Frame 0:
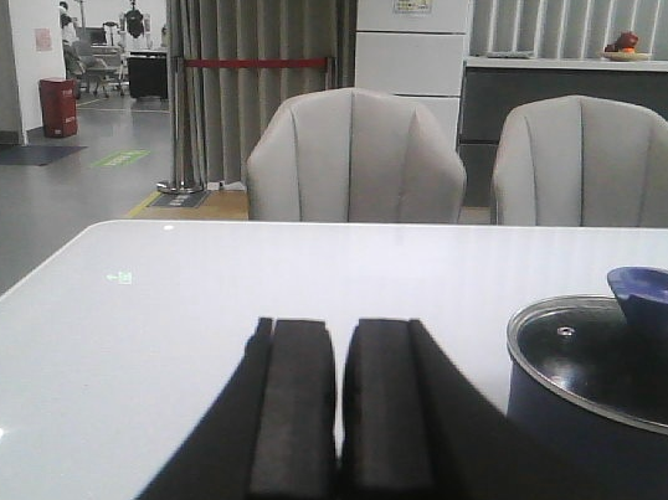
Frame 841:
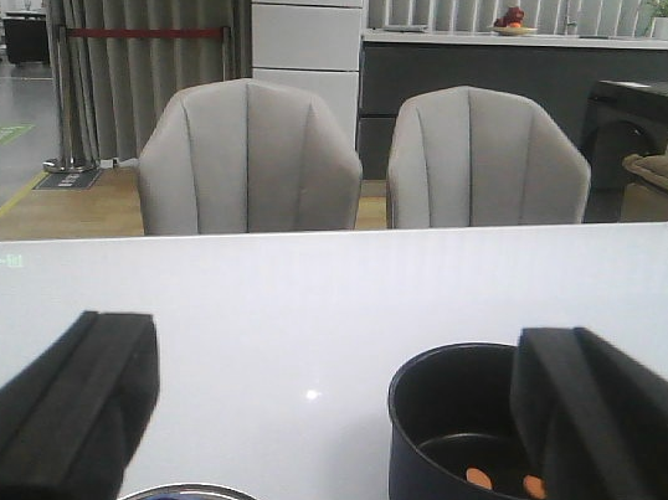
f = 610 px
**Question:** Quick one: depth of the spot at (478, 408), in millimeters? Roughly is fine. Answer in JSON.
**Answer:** {"result_mm": 507}

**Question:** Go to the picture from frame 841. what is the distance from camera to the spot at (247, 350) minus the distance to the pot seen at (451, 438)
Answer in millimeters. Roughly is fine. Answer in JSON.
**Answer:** {"result_mm": 134}

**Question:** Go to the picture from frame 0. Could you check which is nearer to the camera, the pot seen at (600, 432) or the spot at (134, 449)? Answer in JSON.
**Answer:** {"result": "pot seen at (600, 432)"}

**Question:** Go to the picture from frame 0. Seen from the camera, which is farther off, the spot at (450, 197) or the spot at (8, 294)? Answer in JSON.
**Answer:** {"result": "spot at (450, 197)"}

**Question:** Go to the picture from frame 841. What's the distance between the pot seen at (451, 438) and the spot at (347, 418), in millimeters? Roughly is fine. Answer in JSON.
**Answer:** {"result_mm": 91}

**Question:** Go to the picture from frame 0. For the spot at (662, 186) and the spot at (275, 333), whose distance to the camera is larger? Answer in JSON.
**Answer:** {"result": "spot at (662, 186)"}

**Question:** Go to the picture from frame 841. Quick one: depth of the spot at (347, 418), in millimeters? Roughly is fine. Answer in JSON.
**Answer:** {"result_mm": 542}

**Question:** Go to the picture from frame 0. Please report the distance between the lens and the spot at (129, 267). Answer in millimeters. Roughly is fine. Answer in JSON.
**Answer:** {"result_mm": 755}

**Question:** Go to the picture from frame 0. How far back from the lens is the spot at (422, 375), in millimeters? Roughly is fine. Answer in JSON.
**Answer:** {"result_mm": 91}

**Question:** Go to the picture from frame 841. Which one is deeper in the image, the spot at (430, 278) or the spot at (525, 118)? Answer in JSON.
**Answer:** {"result": "spot at (525, 118)"}

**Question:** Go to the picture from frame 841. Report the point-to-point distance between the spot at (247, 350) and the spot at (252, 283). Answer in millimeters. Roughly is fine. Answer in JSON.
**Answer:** {"result_mm": 161}

